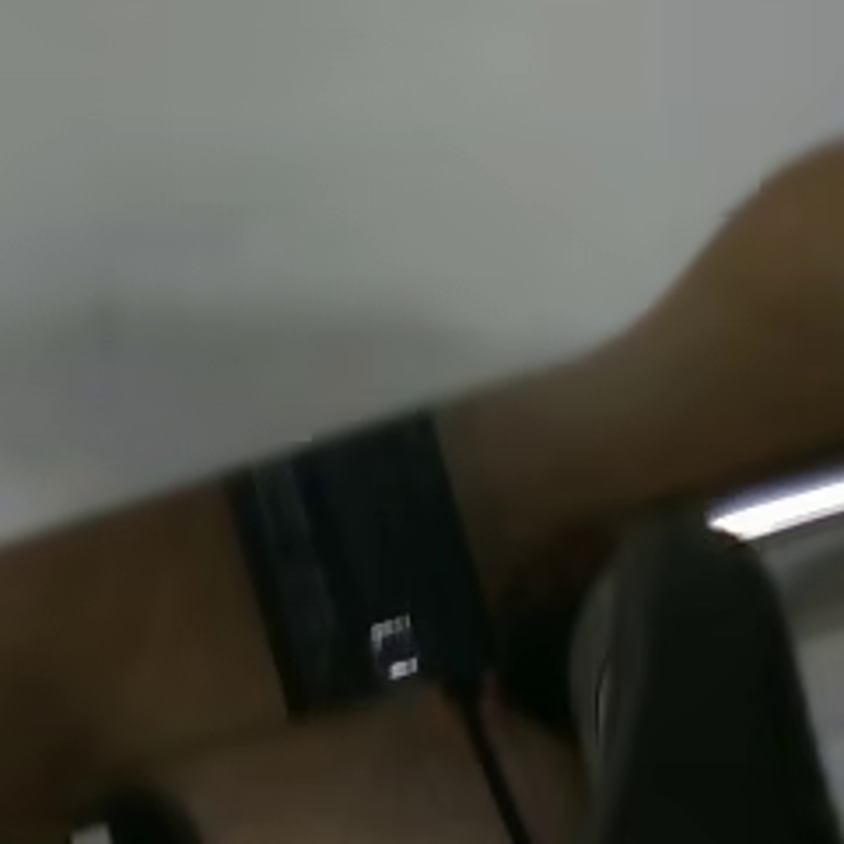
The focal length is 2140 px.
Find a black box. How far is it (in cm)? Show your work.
Pixel: (365, 565)
Endpoints: (260, 600), (462, 542)
Size in the image = sqrt((462 - 260)**2 + (600 - 542)**2) = 210 px
Actual size ~ 12.6 cm
Distance = focal length * actual size / size in the image = 2140 * 12.6 / 210 = 128.4 cm
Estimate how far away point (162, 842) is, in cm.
134.0
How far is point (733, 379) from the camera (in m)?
1.389
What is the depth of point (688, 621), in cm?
11.1
